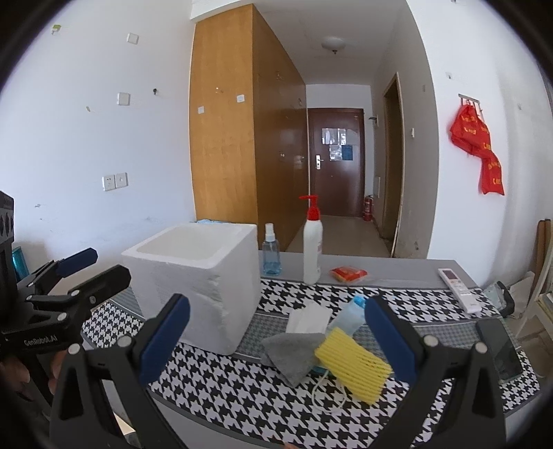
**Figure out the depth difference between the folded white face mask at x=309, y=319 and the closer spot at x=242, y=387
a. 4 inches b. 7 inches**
a

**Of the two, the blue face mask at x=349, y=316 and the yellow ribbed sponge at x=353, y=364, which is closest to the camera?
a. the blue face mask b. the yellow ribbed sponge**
b

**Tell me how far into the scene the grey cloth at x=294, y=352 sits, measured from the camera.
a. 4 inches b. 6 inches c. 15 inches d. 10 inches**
d

